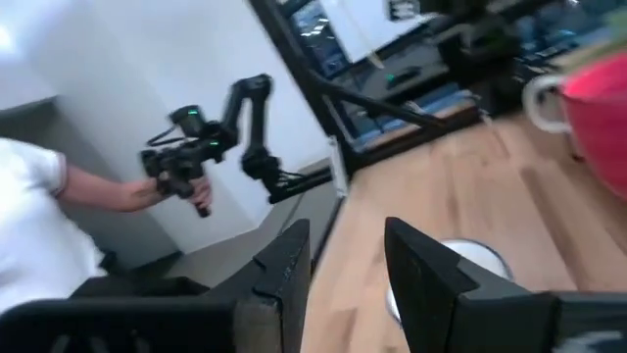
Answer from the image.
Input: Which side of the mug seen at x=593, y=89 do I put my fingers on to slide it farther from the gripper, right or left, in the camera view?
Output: left
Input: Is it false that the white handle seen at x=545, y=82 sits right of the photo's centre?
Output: no
